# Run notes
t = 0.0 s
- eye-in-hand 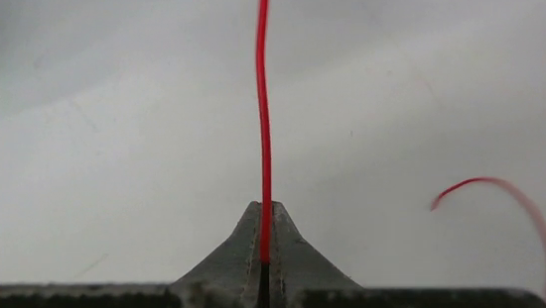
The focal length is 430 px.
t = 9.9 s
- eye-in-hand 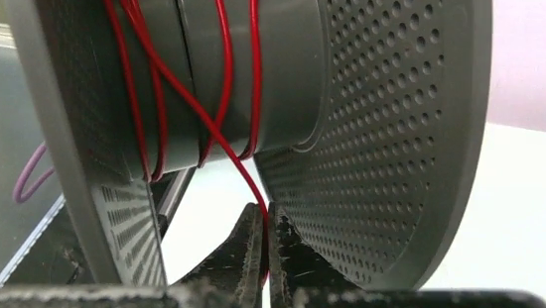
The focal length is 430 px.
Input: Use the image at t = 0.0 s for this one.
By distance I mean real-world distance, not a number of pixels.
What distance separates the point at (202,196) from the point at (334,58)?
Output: 13.9 cm
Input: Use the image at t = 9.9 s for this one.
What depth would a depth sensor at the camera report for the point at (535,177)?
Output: 58.1 cm
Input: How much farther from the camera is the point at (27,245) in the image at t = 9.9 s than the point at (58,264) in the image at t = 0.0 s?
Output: 18.1 cm
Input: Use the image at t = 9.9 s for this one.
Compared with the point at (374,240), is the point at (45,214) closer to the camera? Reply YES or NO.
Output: NO
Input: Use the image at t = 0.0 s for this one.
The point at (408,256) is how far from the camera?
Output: 24.6 cm
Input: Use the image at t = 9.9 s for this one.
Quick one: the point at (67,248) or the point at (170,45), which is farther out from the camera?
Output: The point at (67,248)
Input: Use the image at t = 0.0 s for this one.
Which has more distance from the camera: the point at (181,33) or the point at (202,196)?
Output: The point at (181,33)
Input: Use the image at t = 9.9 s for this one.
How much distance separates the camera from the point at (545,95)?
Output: 69.2 cm
